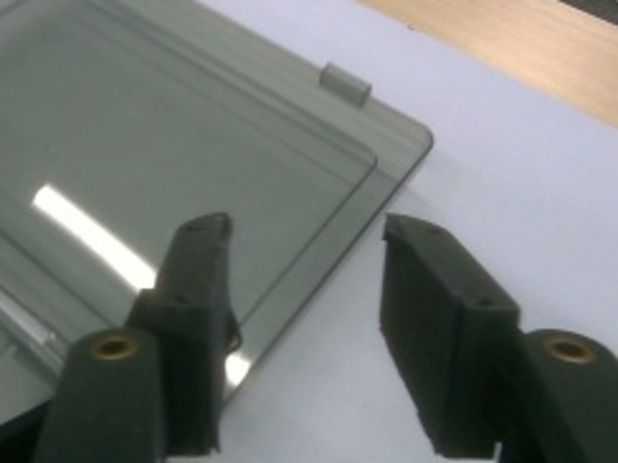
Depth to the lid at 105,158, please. 8.6 in.
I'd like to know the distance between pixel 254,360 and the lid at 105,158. 4.1 in.
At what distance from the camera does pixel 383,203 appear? 8.7 in.
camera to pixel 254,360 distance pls 7.3 in.
